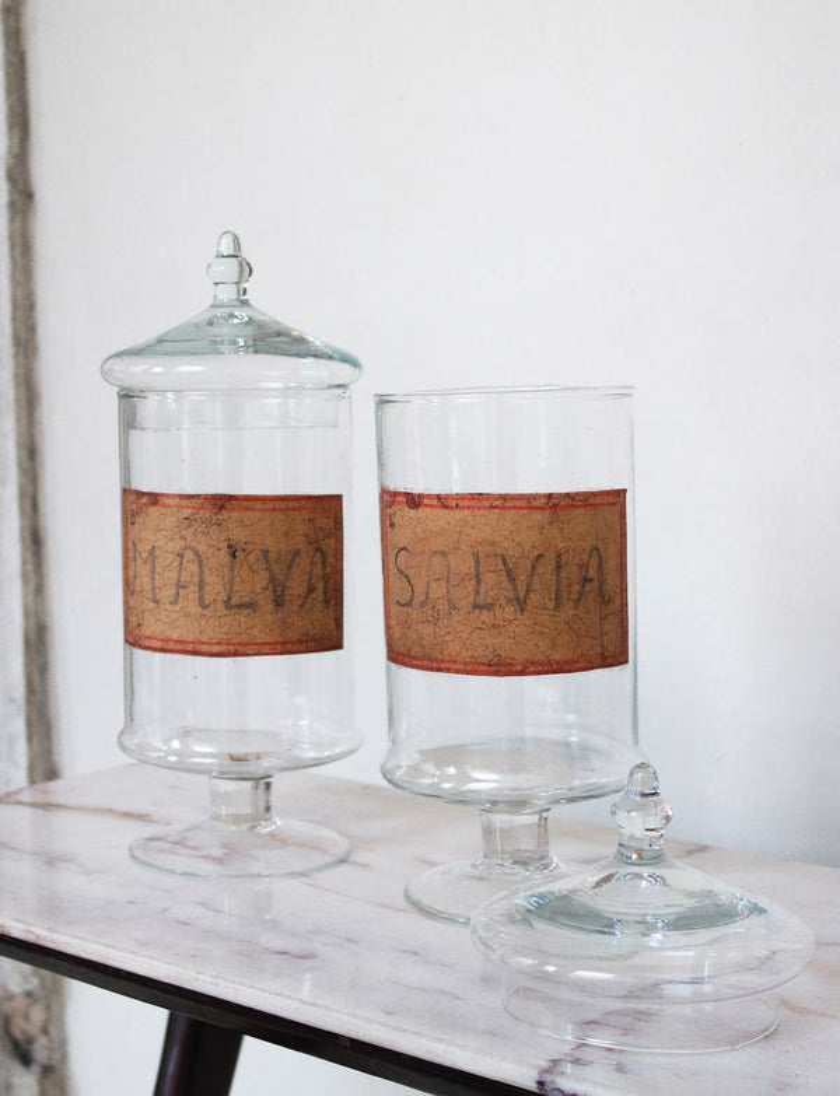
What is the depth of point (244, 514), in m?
0.730
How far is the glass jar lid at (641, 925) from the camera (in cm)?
47.9
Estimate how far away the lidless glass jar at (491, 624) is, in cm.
62.9
